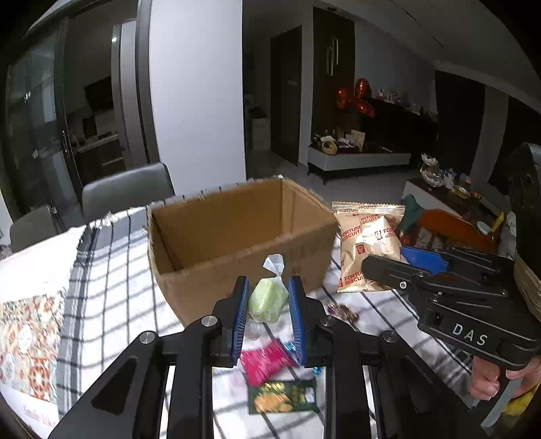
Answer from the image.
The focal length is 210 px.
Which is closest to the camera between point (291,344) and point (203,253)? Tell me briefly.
The closer one is point (291,344).
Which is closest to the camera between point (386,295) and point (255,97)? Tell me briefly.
The closer one is point (386,295).
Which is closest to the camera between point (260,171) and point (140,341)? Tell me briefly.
The closer one is point (140,341).
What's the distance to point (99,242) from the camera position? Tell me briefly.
The camera is 44.2 centimeters from point (99,242).
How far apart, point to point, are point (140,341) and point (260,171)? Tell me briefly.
Around 277.4 centimeters.
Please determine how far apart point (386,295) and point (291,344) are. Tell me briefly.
It comes to 20.0 centimeters.
